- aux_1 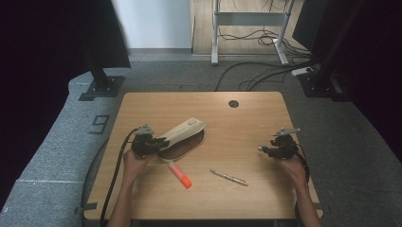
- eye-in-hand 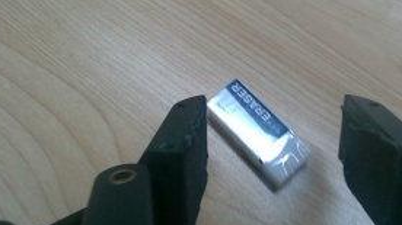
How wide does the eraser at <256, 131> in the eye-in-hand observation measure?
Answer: 0.7in
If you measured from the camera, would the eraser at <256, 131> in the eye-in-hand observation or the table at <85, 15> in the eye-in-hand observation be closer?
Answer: The eraser
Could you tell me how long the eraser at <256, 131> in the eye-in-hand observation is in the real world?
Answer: 1.7in
